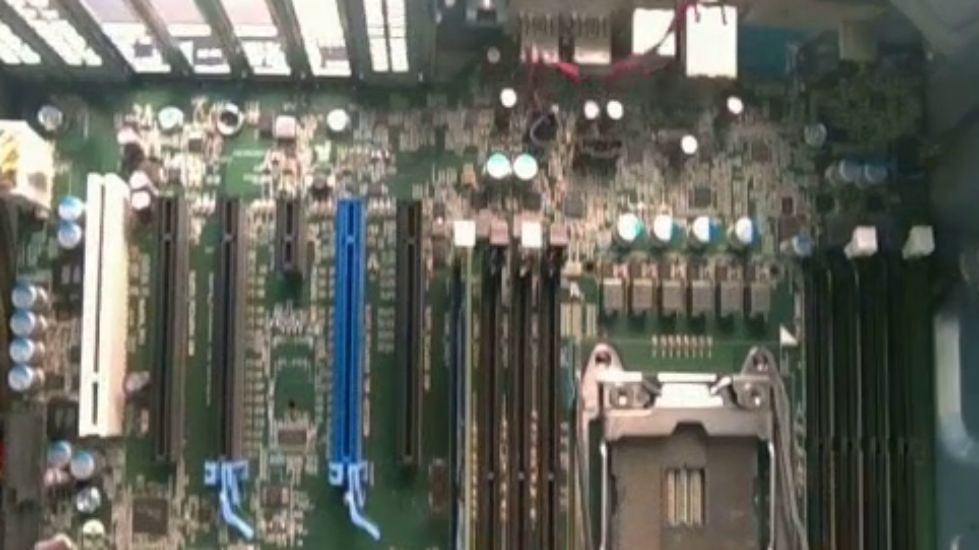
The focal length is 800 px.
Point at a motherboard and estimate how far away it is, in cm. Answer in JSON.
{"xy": [523, 370], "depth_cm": 27.7}
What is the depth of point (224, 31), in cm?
24.6
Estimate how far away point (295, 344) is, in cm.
27.7
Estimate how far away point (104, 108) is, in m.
0.279
